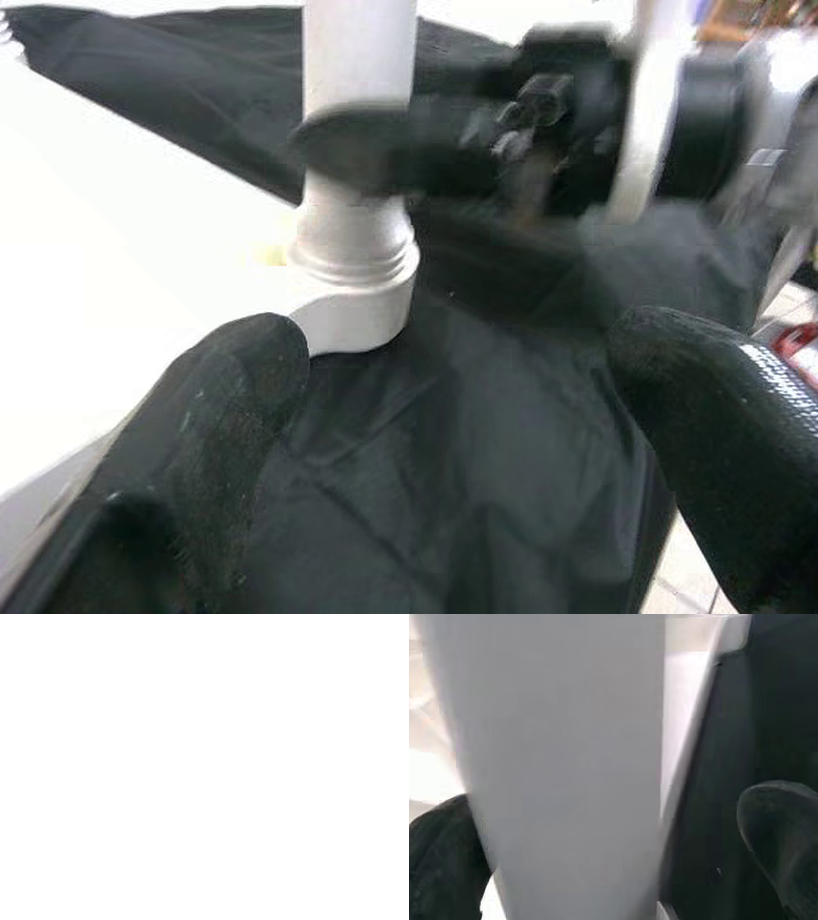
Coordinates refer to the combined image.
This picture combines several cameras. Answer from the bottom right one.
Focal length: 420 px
Please tell me the depth of the spot at pixel (483, 716) as seen from the camera. Answer in inches. Reply in plain English.
Answer: Roughly 2.4 in from the viewpoint.
What distance is there between the spot at pixel (483, 716) and the spot at pixel (569, 896)? Answer in inches. Reply in plain English.
Answer: They're about 1.5 in apart.
Depth of the leg seen at (559, 757) from the viewer? Answer in inches. Reply in plain English.
Answer: Somewhere near 2.5 in.
the depth at the spot at pixel (603, 771)? Answer in inches. Reply in plain English.
Answer: That's 2.7 in.
The leg seen at (559, 757) from the spot at pixel (519, 825), distance? Answer in inches. Reply in plain English.
Answer: The distance is about 0.7 in.
